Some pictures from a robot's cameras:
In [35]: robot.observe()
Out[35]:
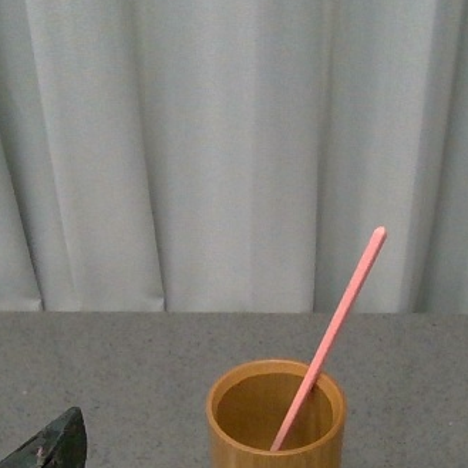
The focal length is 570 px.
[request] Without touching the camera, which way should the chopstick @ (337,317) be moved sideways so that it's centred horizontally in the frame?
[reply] left
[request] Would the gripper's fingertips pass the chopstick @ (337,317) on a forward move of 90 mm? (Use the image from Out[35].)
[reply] no
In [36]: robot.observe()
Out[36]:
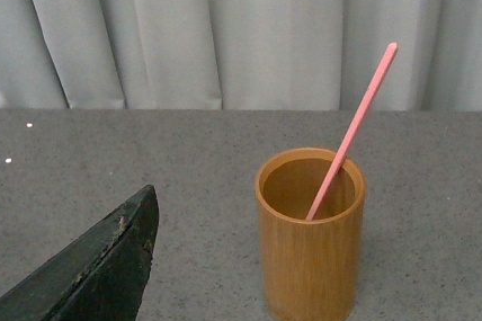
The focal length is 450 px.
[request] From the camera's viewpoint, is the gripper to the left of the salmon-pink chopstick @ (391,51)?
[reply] yes
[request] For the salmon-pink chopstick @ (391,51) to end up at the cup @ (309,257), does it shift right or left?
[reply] left
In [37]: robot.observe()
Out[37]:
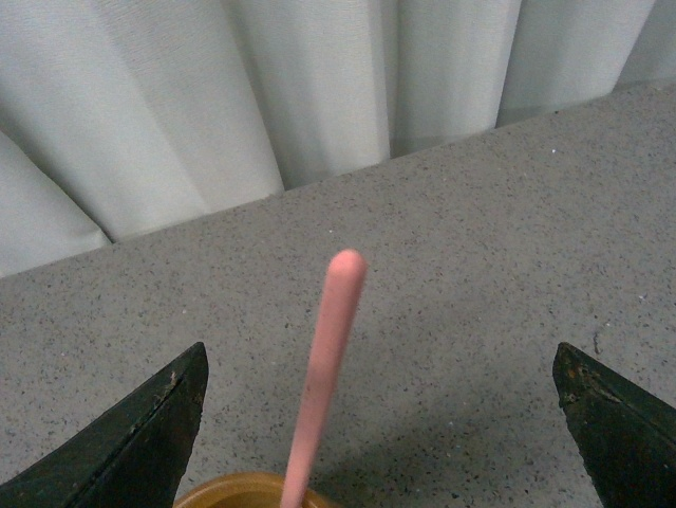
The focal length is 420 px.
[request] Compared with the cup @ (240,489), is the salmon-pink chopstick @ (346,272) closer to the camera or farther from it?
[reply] closer
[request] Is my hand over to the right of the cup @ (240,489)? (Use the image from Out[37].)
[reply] yes
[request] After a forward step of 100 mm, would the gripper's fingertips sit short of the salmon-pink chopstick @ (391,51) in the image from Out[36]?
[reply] yes
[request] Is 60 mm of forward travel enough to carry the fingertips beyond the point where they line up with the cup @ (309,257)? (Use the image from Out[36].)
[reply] no
